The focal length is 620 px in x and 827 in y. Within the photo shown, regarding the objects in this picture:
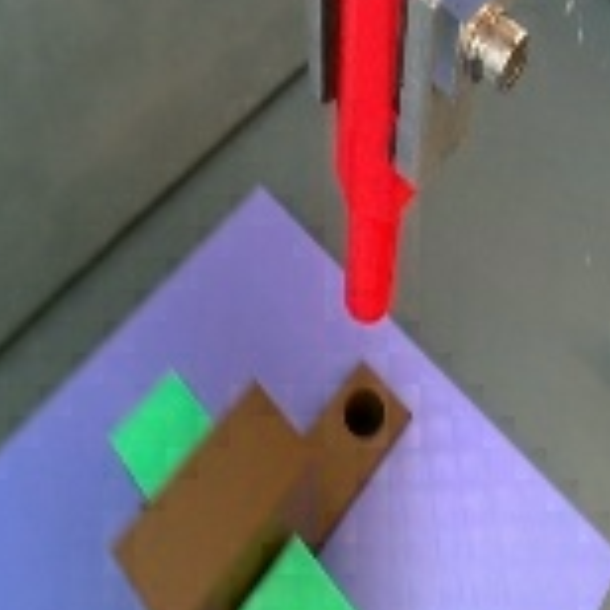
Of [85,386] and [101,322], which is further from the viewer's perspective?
[101,322]

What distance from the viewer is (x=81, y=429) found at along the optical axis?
0.299 m

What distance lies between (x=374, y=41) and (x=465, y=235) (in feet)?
0.956

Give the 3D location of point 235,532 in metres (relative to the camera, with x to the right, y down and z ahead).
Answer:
(-0.021, 0.052, 0.196)

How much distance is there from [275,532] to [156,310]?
0.141 metres

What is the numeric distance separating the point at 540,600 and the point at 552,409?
4.38 inches

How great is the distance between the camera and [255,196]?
35.3cm

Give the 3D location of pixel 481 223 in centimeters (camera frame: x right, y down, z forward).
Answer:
(11.8, -4.1, 40.6)

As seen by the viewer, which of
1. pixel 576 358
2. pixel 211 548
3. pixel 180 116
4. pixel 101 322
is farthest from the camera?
pixel 180 116

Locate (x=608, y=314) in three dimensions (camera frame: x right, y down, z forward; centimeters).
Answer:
(18.8, 0.5, 37.4)

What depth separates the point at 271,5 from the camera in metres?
0.447

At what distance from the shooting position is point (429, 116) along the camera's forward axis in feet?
0.407

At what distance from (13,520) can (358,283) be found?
18.6 centimetres

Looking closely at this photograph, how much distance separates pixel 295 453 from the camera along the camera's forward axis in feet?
0.677

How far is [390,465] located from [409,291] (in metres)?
0.121

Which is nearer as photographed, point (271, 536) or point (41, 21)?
point (271, 536)

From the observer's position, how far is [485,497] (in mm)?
278

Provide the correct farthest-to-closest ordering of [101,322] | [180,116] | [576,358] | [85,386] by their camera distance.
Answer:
[180,116]
[101,322]
[576,358]
[85,386]

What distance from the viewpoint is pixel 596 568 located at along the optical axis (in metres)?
0.263

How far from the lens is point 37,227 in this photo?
0.385 meters

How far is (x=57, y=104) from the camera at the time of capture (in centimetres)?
38.3

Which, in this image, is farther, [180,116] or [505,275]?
[180,116]

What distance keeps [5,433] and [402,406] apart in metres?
0.223
